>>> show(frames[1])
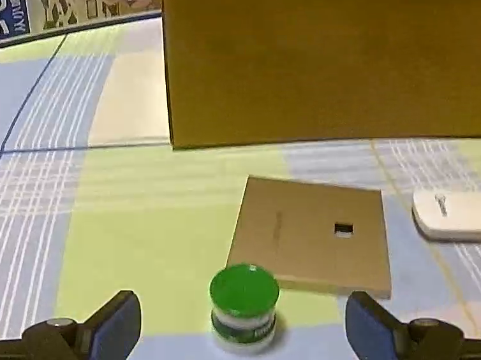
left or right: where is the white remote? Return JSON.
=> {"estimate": "right"}
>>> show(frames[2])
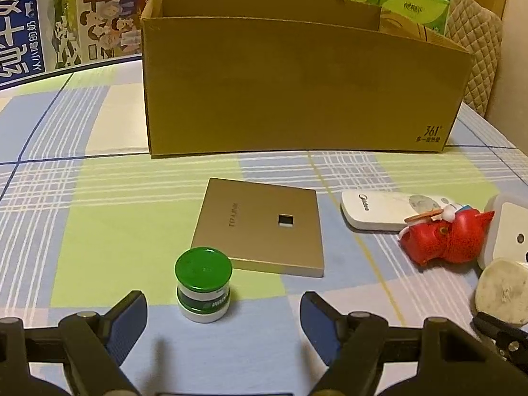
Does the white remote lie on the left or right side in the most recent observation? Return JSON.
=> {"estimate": "right"}
